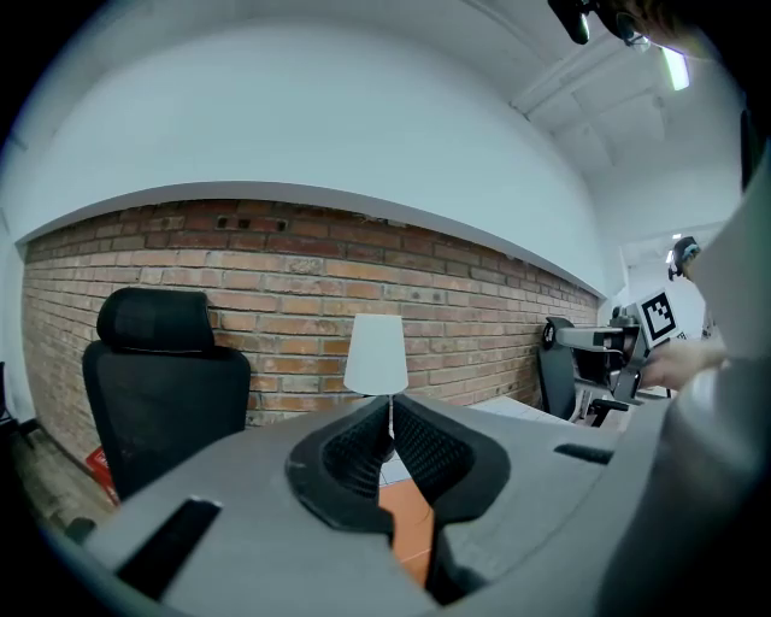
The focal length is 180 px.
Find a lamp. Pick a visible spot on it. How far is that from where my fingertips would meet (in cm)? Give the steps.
Where the fingertips would meet: at (400, 390), depth ≈ 11.0 cm
Lamp: at (376, 369), depth ≈ 38.5 cm
Forward = object depth - fingertip depth = 38.5 - 11.0 = 27.5 cm
Right of the fingertips ≈ -3.3 cm
Down from the fingertips ≈ 8.4 cm
Total distance = √(forward² + right² + down²) = √(27.5² + (-3.3)² + 8.4²) = 28.9 cm
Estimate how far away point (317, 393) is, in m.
0.505
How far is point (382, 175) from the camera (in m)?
0.438
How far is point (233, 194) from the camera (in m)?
0.366
